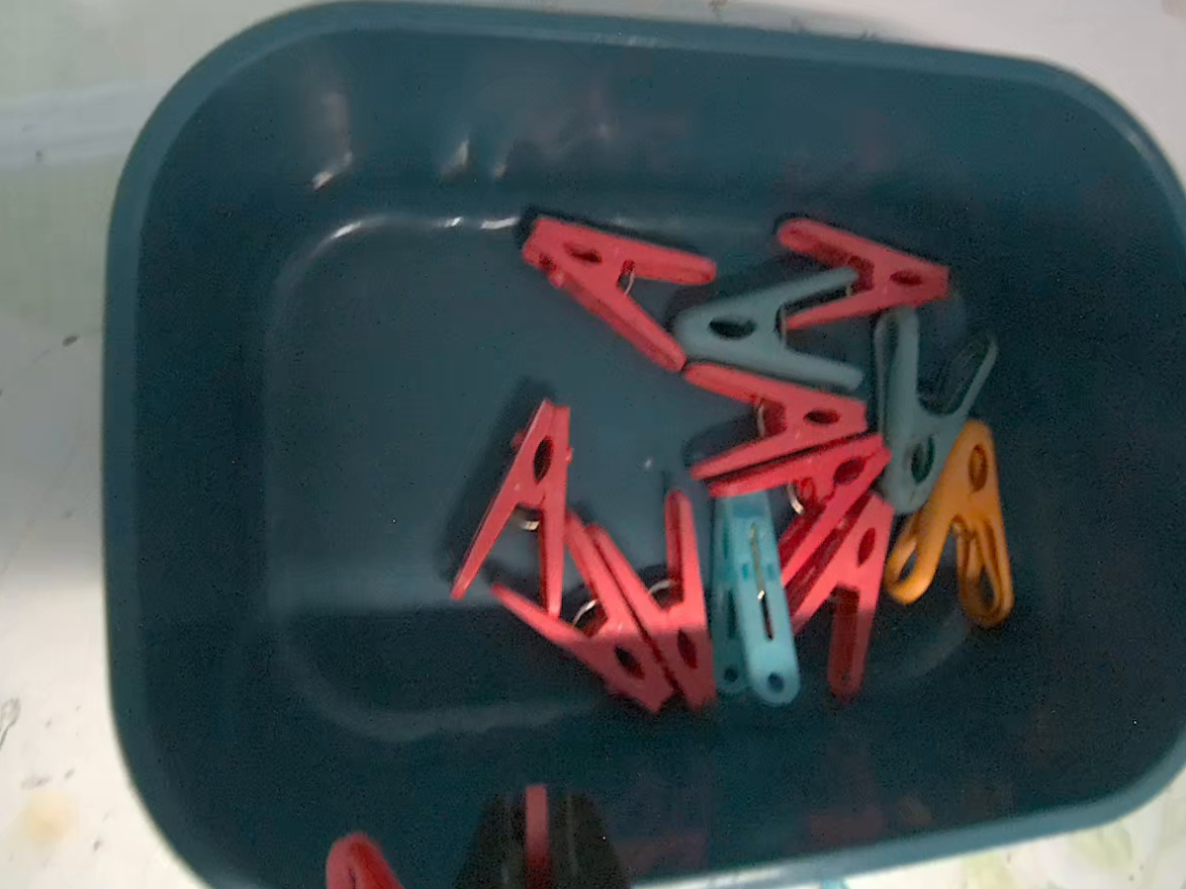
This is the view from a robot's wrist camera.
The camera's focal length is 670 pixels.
The way the end red clip located at (541, 465) must go, vertically in the frame, to land at the blue clip located at (752, 642) is down.
The translation of the end red clip located at (541, 465) that puts it where the red clothespin located at (588, 258) is, in camera coordinates, is 1 inch to the right, 2 inches up and 0 inches forward.
Compared with the blue clip located at (752, 642), the end red clip located at (541, 465) sits to the left in the photo.
